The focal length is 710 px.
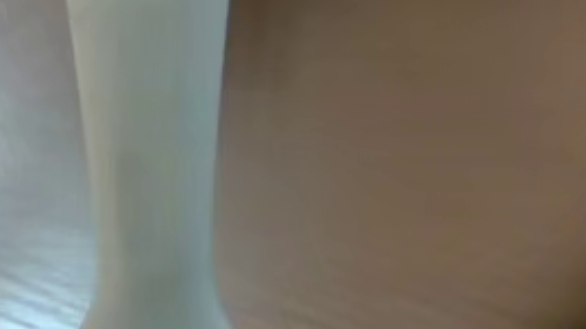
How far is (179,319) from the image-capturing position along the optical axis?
7.9 centimetres

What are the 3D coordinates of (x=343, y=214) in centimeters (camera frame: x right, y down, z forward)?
(1.1, 1.2, 17.1)

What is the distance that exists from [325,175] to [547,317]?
0.073 metres

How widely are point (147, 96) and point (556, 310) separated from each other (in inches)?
6.12

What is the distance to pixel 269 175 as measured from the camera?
0.163 m

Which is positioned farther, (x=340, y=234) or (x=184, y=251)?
(x=340, y=234)

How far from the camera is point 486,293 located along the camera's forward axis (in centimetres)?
18.8

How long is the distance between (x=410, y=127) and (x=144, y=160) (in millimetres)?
104

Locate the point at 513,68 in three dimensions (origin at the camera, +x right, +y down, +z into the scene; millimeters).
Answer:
(46, -20, 166)

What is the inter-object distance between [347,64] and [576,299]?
0.089 m

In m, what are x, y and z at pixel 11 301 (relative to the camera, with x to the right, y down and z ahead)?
(-0.068, 0.033, 0.161)

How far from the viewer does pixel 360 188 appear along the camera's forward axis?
16.9 centimetres

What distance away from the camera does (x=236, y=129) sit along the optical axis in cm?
15.7

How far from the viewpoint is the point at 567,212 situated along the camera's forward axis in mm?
184

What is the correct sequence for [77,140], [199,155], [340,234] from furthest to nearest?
[340,234], [77,140], [199,155]

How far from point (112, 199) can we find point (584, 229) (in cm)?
14.4

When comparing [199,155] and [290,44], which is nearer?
[199,155]

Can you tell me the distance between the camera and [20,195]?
15.2cm

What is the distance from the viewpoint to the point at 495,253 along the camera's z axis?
7.24 inches

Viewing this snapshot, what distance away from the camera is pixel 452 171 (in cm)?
17.3

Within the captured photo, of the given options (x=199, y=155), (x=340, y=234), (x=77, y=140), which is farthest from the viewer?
(x=340, y=234)

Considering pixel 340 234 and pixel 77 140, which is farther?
pixel 340 234
